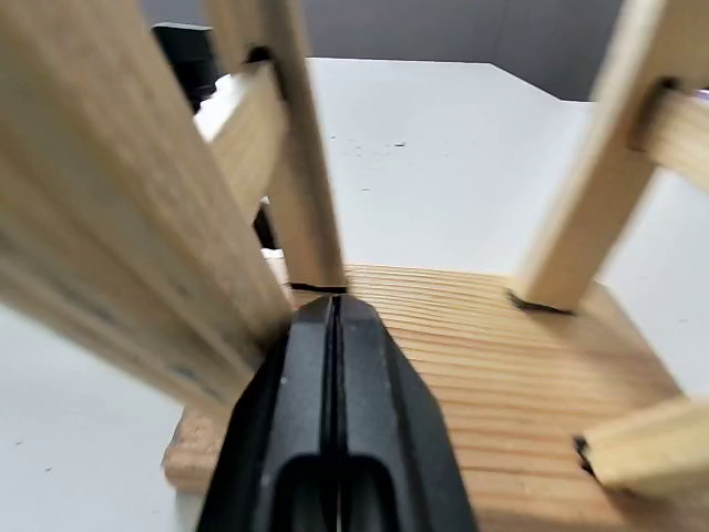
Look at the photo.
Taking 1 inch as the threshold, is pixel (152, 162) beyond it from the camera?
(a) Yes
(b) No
(a)
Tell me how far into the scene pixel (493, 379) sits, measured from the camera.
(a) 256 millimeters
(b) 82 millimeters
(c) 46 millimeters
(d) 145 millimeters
(d)
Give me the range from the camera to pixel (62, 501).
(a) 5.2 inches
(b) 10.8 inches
(a)
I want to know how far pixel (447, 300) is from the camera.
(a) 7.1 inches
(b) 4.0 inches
(a)
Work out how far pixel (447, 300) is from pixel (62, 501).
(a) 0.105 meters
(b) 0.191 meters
(b)
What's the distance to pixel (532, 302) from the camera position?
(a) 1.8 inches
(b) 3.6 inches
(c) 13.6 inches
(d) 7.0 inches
(d)
